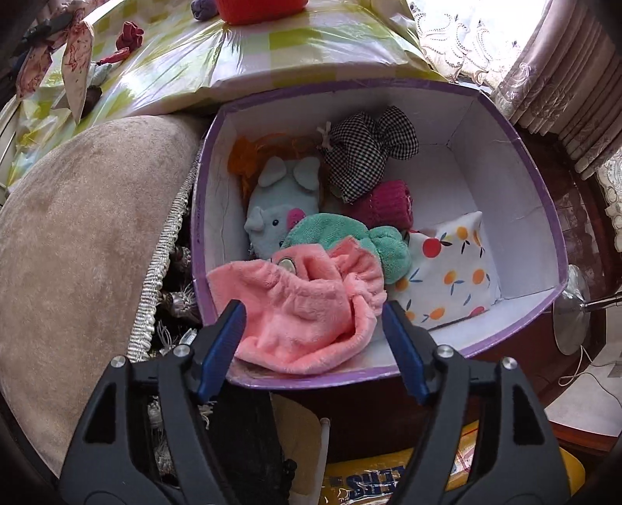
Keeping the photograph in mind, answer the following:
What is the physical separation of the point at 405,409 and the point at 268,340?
2.376 ft

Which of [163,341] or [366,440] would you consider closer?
[163,341]

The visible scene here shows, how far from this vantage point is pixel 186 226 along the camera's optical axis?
0.16 meters

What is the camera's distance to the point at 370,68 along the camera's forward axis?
16.9 centimetres

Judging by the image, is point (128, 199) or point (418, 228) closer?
point (128, 199)

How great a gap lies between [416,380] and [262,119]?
25.2cm

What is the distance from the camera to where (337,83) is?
7.66 inches

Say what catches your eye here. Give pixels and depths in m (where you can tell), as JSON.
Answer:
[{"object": "pink towel", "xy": [307, 310], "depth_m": 0.145}, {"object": "beige cushion", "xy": [78, 233]}, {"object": "purple-rimmed box", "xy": [537, 186]}]

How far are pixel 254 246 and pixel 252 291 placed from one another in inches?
2.17

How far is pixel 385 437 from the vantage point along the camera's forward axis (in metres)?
0.56

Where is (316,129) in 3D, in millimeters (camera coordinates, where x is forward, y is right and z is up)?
(256, 2, 129)

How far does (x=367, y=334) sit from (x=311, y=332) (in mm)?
34

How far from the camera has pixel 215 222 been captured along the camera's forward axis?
0.605 ft

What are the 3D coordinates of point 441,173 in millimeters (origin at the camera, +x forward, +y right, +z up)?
(282, 172, 92)

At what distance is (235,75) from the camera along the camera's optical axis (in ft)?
0.56

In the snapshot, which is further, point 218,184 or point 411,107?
point 411,107

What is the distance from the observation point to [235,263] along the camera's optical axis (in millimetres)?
174

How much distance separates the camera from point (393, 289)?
21.3 cm
